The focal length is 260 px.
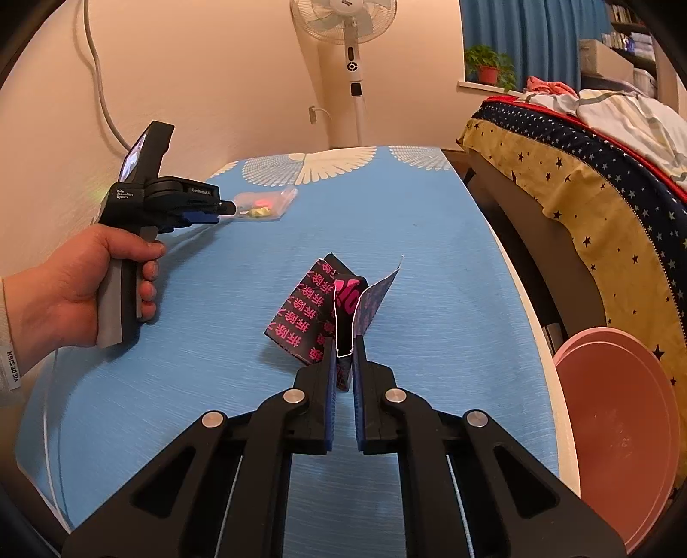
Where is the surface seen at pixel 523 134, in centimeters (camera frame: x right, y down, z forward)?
(44.7, -36.7, 46.6)

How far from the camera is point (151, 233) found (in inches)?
7.63

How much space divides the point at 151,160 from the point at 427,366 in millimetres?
276

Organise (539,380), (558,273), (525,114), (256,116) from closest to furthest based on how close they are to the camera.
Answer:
(539,380) → (558,273) → (525,114) → (256,116)

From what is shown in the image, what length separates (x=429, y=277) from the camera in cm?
19.9

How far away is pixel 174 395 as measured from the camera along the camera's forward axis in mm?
141

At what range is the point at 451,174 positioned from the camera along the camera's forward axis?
0.333 metres

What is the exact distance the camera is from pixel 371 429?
0.067 meters

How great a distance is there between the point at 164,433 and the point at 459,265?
250 millimetres

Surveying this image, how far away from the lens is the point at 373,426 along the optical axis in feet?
0.223

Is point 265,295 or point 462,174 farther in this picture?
point 462,174

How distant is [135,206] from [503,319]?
286 mm

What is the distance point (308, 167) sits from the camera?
0.423 meters

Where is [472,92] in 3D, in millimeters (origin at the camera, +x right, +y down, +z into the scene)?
(695, -1018, 1022)

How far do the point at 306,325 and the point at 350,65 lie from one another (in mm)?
1240

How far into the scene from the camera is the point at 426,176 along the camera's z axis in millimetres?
340

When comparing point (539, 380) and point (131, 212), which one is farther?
point (131, 212)
